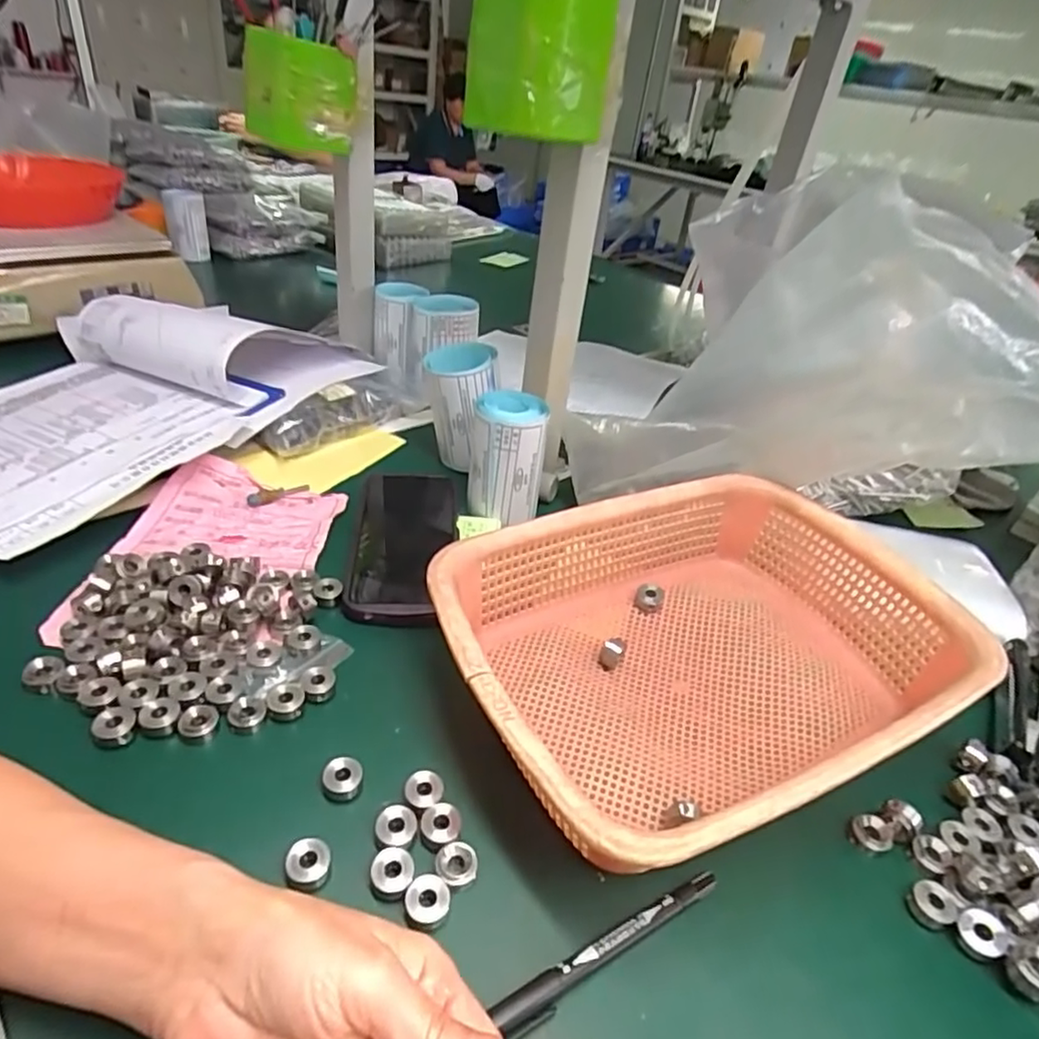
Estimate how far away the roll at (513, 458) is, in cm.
52.9
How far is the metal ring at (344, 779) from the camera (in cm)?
32.7
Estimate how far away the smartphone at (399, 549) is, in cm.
49.8
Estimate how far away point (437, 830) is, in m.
0.31
